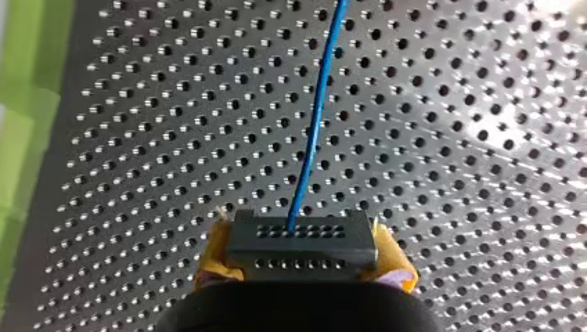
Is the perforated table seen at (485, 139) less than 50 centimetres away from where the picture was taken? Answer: yep
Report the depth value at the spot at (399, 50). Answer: The spot at (399, 50) appears at a camera distance of 30 centimetres.
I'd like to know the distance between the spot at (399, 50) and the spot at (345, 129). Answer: Going straight from the spot at (399, 50) to the spot at (345, 129) covers 7 centimetres.
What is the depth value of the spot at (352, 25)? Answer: The spot at (352, 25) is at a depth of 30 centimetres.
